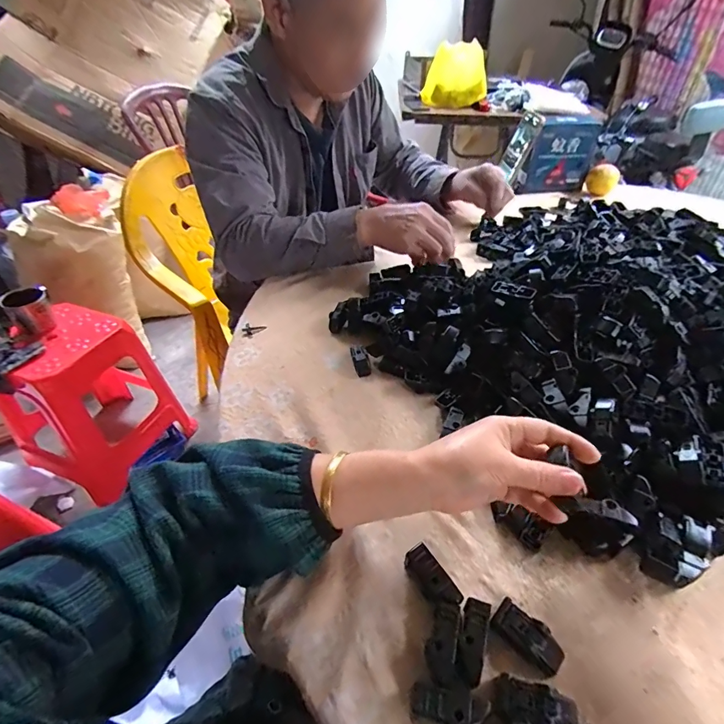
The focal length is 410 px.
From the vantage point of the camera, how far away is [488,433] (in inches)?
11.91

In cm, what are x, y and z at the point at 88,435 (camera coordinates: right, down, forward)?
(-91.5, 24.8, 137.6)

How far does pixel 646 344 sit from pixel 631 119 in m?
2.22

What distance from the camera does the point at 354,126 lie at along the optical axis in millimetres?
878

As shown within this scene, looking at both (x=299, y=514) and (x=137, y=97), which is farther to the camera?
(x=137, y=97)

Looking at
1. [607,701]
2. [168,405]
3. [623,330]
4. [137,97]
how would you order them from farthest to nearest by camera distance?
[137,97]
[168,405]
[623,330]
[607,701]

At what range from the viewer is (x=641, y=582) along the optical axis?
32.7 centimetres

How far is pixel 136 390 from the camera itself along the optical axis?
1661 millimetres

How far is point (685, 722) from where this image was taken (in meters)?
0.27

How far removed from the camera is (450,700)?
256 millimetres

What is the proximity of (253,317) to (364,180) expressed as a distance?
522 millimetres

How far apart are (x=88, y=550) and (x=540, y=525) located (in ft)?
1.08

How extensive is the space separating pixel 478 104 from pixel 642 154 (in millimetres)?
912

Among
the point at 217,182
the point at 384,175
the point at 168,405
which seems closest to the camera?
the point at 217,182

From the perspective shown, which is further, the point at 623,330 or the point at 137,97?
the point at 137,97

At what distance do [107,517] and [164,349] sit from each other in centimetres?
179.7

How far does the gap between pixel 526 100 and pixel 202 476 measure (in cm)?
237.7

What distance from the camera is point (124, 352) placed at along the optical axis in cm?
113.5

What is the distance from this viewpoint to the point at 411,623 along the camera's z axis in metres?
0.31

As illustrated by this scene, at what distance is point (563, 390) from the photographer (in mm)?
400

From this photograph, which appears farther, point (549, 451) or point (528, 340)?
point (528, 340)

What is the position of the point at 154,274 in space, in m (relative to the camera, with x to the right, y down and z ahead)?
(-0.540, -0.227, 1.070)

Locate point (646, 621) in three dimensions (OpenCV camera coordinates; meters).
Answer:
(0.212, 0.194, 0.307)
